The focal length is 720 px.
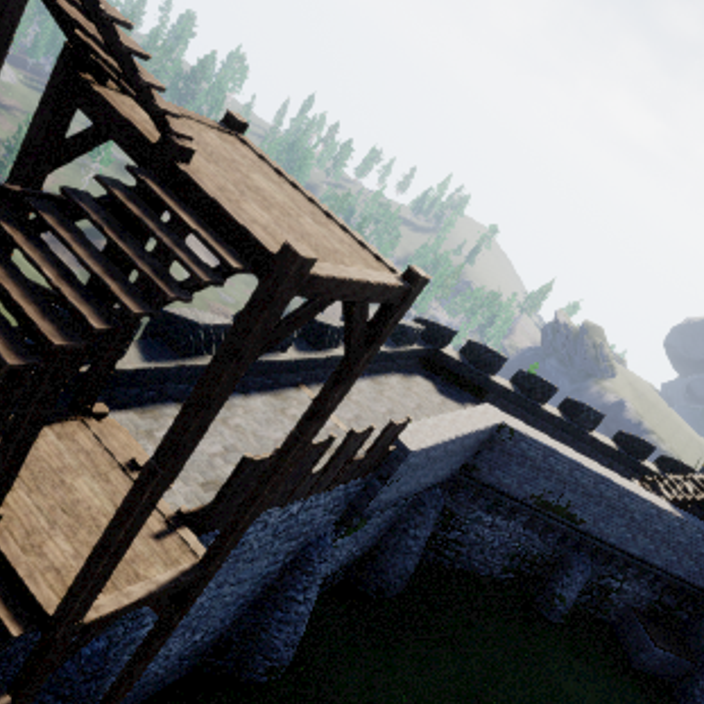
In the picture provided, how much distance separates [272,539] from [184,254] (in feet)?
39.2

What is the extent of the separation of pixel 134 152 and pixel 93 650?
9729 millimetres

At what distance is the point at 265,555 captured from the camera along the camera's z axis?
59.7ft

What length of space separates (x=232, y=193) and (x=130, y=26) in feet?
7.23

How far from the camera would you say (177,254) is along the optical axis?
23.1ft

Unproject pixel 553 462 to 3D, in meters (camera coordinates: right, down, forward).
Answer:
(7.85, 4.44, 28.11)

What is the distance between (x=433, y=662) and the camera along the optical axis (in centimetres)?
2557

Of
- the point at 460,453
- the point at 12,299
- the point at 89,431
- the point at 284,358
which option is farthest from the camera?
the point at 460,453

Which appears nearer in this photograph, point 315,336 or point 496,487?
point 315,336

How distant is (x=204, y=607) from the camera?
17.4 m

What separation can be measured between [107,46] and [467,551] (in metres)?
27.1

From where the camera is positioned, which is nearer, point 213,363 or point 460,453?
point 213,363

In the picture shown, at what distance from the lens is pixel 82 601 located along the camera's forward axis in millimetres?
8852

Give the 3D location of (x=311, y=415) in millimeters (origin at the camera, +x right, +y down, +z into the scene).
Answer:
(-611, 977, 10644)

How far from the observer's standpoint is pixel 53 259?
679 centimetres

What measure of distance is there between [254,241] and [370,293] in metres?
1.98

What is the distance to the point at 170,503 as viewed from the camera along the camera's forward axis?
13.7m

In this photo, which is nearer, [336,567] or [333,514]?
[333,514]

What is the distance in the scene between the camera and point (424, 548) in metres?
30.0

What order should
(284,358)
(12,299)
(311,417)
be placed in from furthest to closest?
1. (284,358)
2. (311,417)
3. (12,299)

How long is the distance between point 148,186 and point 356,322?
123 inches

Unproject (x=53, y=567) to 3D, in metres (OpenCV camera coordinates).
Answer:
(-4.26, 3.09, 10.03)

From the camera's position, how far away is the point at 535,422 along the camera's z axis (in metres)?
32.1
